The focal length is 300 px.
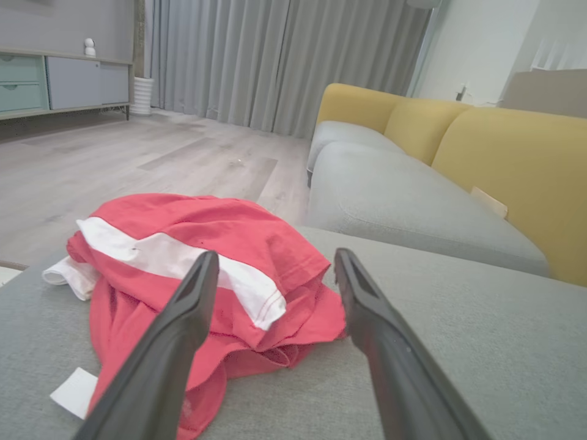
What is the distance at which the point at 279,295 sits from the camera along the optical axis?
0.231 meters

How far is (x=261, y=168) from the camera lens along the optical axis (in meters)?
2.148

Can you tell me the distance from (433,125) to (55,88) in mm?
2302

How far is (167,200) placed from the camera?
13.06 inches

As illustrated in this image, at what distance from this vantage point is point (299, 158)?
2.650 m

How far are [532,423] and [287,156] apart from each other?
2.522 metres

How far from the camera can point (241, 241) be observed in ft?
0.900

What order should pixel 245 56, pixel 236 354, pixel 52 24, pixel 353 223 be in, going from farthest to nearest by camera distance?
pixel 245 56
pixel 52 24
pixel 353 223
pixel 236 354

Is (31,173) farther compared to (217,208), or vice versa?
(31,173)

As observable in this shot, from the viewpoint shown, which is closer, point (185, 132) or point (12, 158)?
point (12, 158)

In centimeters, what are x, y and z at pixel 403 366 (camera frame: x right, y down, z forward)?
(2.4, 3.2, 6.4)

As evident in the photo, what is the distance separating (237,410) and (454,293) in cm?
31.3

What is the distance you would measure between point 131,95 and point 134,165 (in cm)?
139.6

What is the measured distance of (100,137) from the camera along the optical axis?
6.669 ft

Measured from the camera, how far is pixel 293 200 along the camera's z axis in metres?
1.690

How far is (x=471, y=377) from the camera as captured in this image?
0.269 meters

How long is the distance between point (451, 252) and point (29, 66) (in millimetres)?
2287

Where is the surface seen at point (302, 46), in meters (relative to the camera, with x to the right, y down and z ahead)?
(0.094, -1.920, 3.374)

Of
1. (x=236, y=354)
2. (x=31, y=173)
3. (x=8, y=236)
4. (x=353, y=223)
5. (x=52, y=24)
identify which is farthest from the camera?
(x=52, y=24)

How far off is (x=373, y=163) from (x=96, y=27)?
2.810m

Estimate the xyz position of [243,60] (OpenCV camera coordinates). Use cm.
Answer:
(-57.1, -182.4, 343.1)

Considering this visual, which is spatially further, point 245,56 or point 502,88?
point 245,56

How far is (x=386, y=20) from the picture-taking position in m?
3.249
